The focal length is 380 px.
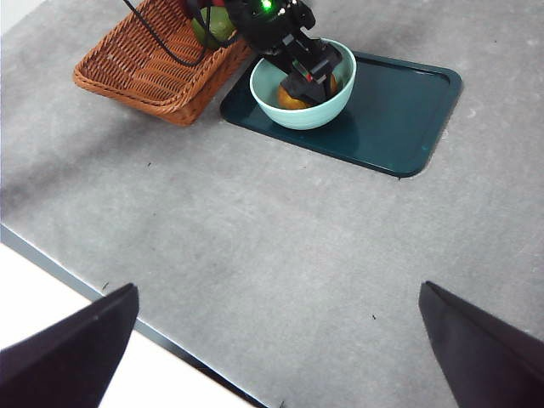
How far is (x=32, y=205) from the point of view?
0.479m

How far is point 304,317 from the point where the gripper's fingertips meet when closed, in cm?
24.0

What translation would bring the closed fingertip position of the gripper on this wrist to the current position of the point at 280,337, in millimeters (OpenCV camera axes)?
(0, 91, 222)

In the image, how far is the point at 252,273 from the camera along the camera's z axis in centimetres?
38.0

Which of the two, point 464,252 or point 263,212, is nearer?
point 464,252

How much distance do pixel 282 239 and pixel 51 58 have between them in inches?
20.96

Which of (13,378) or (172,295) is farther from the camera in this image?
(172,295)

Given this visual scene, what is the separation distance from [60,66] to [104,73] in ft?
0.484

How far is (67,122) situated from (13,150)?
0.273 feet

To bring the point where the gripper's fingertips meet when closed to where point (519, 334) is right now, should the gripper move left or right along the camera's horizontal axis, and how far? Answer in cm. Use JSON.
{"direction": "right", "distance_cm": 5.4}

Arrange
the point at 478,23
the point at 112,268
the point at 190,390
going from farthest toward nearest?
the point at 478,23, the point at 112,268, the point at 190,390

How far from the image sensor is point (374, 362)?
0.322 metres

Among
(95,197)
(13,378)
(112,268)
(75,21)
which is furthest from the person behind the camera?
(75,21)

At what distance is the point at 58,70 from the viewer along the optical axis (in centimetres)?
61.7

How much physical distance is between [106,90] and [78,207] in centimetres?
14.7

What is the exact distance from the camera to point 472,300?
0.332 m

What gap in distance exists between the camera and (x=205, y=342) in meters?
0.354

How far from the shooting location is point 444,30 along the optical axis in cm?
50.8

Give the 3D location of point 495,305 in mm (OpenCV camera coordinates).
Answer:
(184, 87, 327)

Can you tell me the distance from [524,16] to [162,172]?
1.654ft

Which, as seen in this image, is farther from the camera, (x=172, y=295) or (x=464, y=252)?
(x=172, y=295)

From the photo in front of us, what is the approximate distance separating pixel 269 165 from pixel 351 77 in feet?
0.432

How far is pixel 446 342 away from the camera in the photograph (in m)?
0.105

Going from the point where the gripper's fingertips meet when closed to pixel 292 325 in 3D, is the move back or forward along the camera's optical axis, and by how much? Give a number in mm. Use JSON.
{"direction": "forward", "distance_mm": 225}

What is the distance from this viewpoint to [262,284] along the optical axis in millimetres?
373

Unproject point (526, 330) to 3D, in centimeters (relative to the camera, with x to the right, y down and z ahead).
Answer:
(20.2, 10.4, 31.3)

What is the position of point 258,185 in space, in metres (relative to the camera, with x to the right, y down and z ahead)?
(-0.023, -0.019, 0.434)
